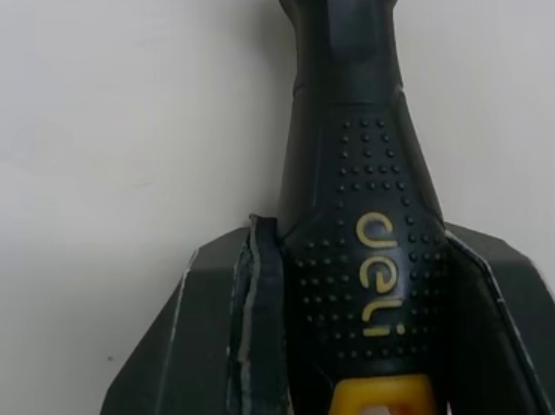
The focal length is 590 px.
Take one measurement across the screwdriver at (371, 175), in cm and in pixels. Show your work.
True span ~ 2.2 cm
Opposite edges: (282, 182), (427, 172)
Span in the image = sqrt((427 - 282)**2 + (182 - 172)**2) = 145 px
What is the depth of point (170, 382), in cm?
6.0
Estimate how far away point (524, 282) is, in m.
0.071
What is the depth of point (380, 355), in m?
0.077
